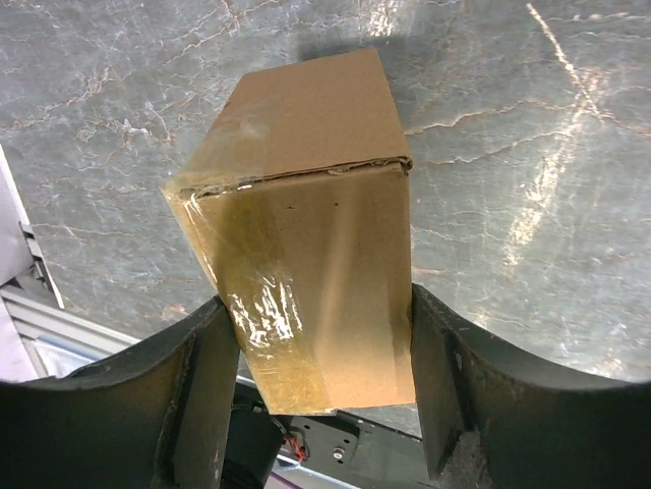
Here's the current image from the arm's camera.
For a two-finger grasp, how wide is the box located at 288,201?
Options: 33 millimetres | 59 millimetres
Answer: 59 millimetres
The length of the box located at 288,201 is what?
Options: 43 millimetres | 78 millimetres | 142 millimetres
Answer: 142 millimetres
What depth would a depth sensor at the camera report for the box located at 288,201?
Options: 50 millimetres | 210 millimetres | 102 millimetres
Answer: 102 millimetres
